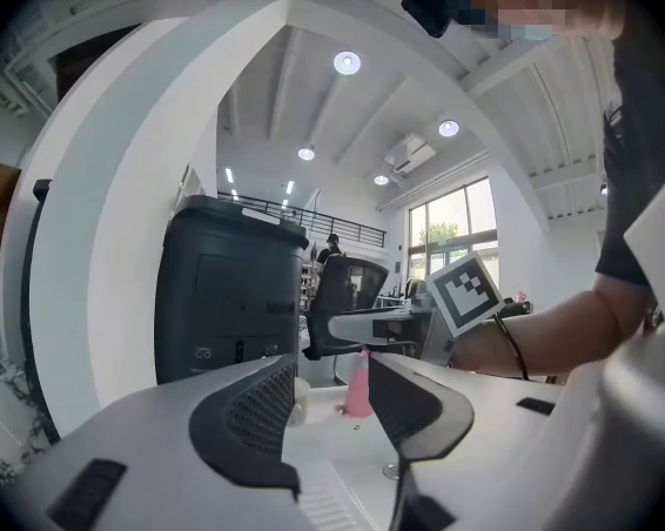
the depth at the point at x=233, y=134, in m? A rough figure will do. 4.8 metres
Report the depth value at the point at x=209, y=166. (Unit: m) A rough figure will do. 2.1 metres
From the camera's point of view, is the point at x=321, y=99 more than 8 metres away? no
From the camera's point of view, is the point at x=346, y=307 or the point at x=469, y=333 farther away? the point at x=346, y=307
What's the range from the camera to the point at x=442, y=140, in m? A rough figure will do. 4.2 metres
